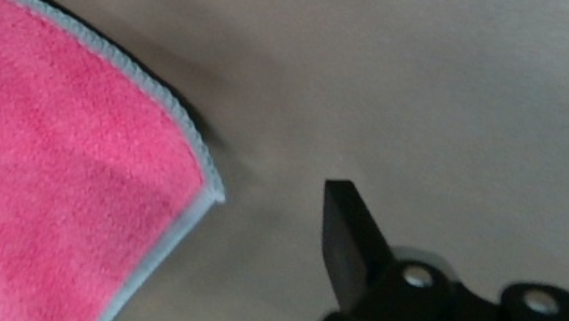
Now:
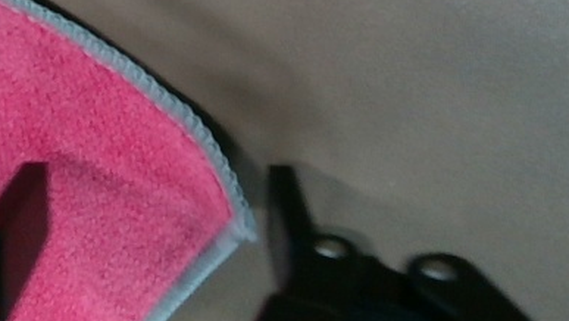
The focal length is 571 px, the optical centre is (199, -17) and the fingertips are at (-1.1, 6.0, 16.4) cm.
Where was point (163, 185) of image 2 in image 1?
[144, 159]
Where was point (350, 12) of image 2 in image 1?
[313, 14]
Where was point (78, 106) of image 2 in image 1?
[72, 89]
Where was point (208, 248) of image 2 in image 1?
[182, 213]
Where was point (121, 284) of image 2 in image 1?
[106, 248]
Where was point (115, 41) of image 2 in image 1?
[105, 33]
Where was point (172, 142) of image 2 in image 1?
[153, 120]
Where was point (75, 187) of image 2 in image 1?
[67, 161]
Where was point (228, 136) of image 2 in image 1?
[201, 114]
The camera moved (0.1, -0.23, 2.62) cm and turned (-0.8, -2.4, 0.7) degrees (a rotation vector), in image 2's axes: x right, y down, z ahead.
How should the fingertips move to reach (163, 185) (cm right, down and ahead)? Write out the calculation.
In image 1: (144, 159)
Lens distortion: small
Corrected for the turn = (144, 159) rotated by (0.8, 2.4, -0.7) degrees = (170, 150)
Disparity in y = 150 - 185 = -35 px
Pixels from centre = 150 - (-17) = 167 px
Depth = (focal length * move down - pixels from centre * move ahead) / disparity = (571 * (-0.23) - 167 * 2.62) / (-35) = (-131.33 - 437.54) / (-35) = -568.87 / (-35) = 16.3 cm
Right of the camera = (x - centre x) * depth / focal length = (163 - 199) * 16.3 / 571 = -1.0 cm
Down from the camera = (y - centre y) * depth / focal length = (185 - (-17)) * 16.3 / 571 = 5.8 cm
Offset = (right, down, depth) - fingertips = (-1.0, 5.8, 16.3) - (-1.1, 6.0, 16.4) = (0.1, -0.2, -0.1) cm
If I closed now, would that point be between the fingertips? yes
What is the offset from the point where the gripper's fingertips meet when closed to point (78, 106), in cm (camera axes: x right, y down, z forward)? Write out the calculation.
In image 1: (72, 89)
Lens distortion: small
Corrected for the turn = (72, 89) rotated by (0.8, 2.4, -0.7) degrees = (98, 81)
Disparity in y = 81 - 106 = -25 px
Pixels from centre = 81 - (-17) = 98 px
Depth = (focal length * move down - pixels from centre * move ahead) / disparity = (571 * (-0.23) - 98 * 2.62) / (-25) = (-131.33 - 256.76) / (-25) = -388.09 / (-25) = 15.5 cm
Right of the camera = (x - centre x) * depth / focal length = (78 - 199) * 15.5 / 571 = -3.3 cm
Down from the camera = (y - centre y) * depth / focal length = (106 - (-17)) * 15.5 / 571 = 3.3 cm
Offset = (right, down, depth) - fingertips = (-3.3, 3.3, 15.5) - (-1.1, 6.0, 16.4) = (-2.2, -2.7, -0.9) cm
If I closed now, would that point be between the fingertips? no
